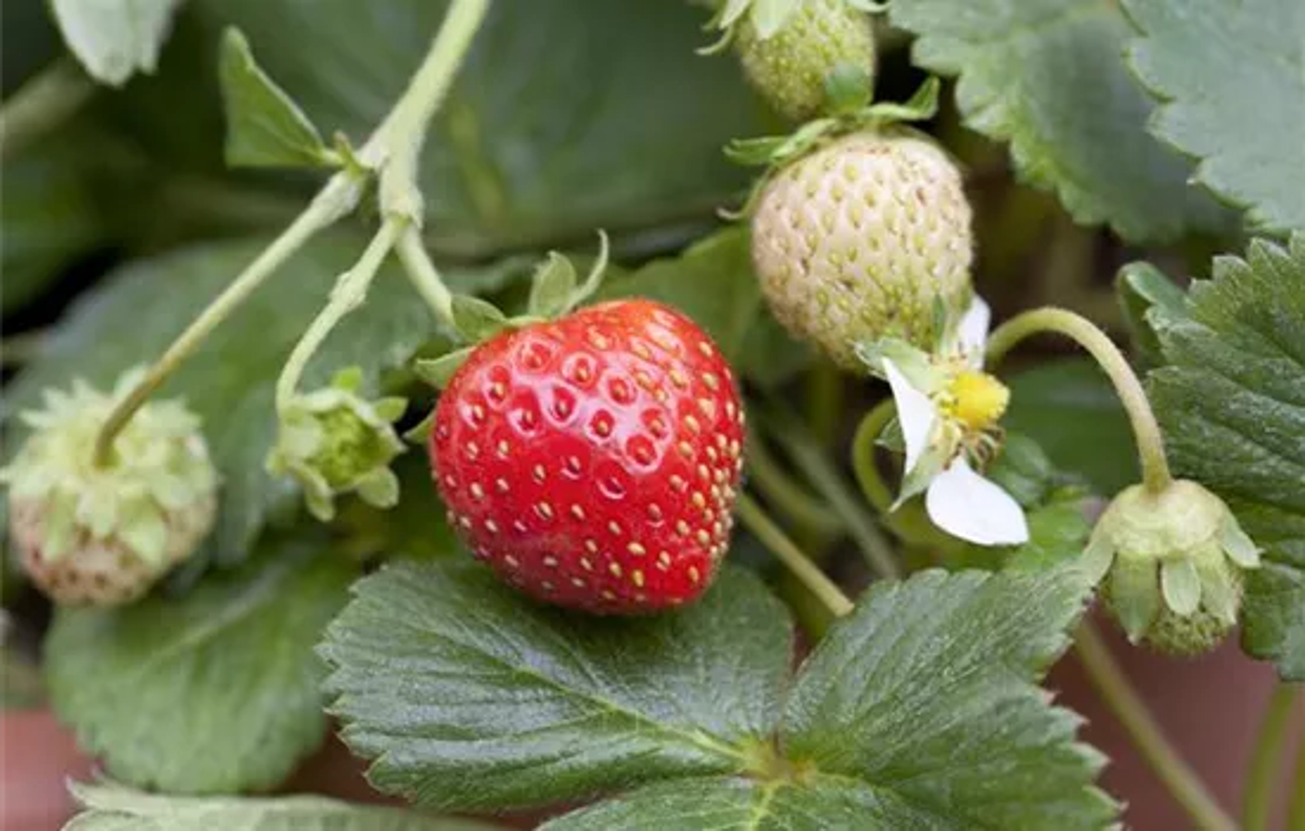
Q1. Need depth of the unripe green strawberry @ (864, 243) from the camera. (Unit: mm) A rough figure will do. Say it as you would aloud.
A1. Three hundred two millimetres.

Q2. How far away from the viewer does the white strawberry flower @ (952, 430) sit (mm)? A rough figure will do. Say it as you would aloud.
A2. Three hundred two millimetres.

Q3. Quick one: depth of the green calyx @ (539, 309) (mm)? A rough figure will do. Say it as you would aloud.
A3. Three hundred seven millimetres.

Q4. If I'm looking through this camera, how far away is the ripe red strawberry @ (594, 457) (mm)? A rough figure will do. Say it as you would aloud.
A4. Two hundred ninety-two millimetres.

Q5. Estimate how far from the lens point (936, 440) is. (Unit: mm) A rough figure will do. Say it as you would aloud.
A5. Three hundred one millimetres.

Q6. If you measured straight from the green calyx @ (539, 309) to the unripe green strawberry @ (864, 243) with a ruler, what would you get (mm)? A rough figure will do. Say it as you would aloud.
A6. Thirty-three millimetres.

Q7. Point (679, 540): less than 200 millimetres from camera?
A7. No.

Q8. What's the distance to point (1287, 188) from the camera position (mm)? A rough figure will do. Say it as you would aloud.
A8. Three hundred seventeen millimetres.

